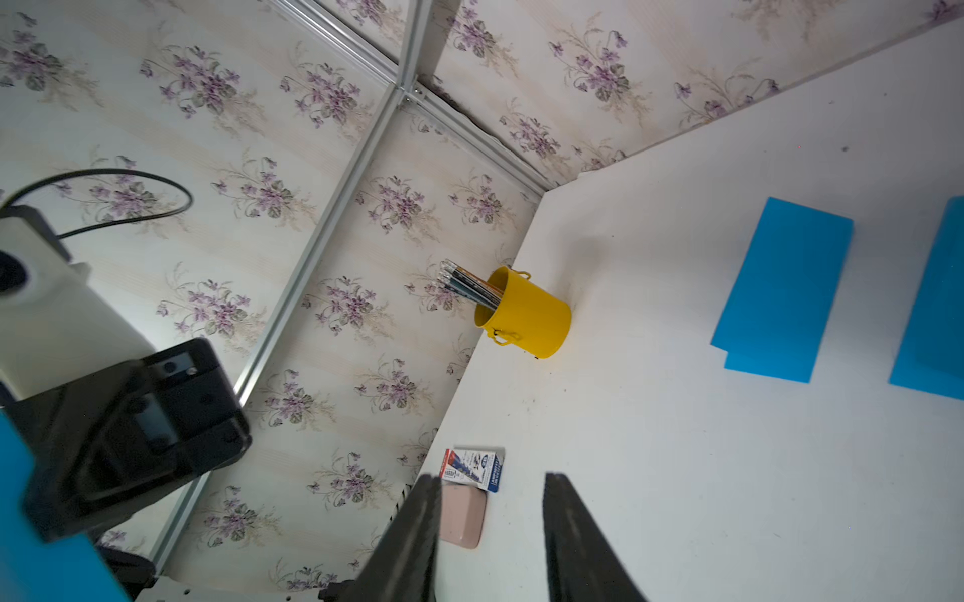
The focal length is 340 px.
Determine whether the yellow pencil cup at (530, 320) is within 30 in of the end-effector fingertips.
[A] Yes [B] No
[A] Yes
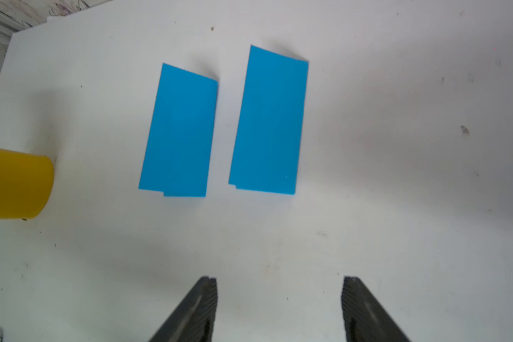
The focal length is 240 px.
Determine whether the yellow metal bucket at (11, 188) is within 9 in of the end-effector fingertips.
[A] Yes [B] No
[B] No
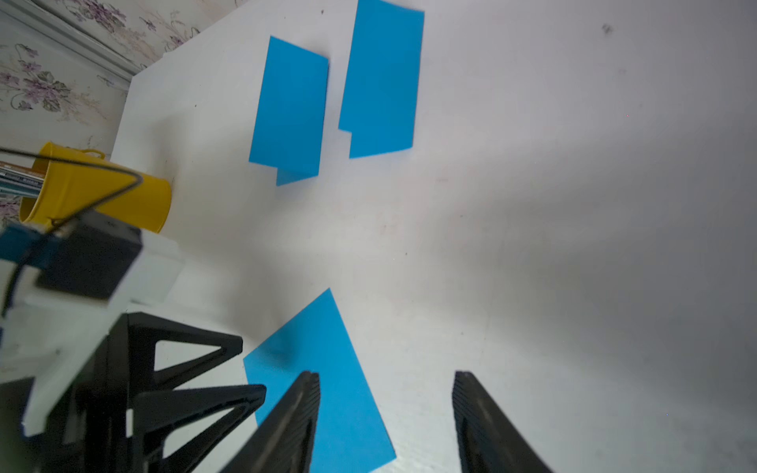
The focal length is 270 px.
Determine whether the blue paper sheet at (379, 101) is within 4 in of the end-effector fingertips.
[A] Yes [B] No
[B] No
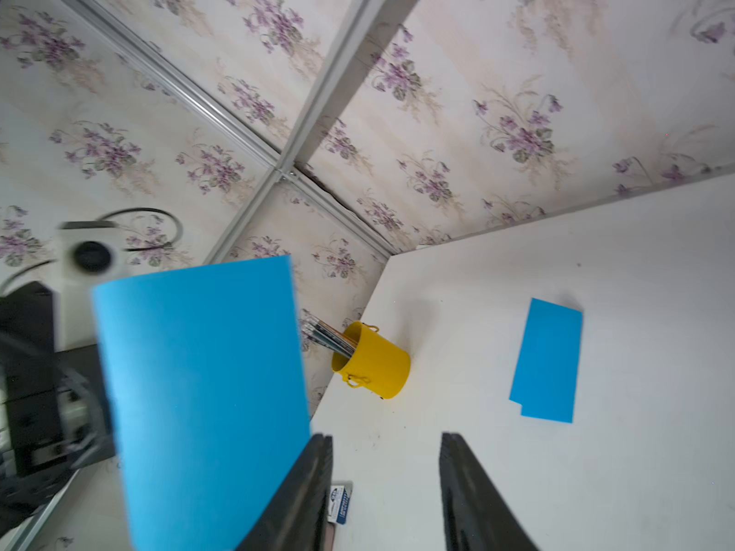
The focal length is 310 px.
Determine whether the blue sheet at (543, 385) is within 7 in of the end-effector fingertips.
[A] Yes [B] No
[B] No
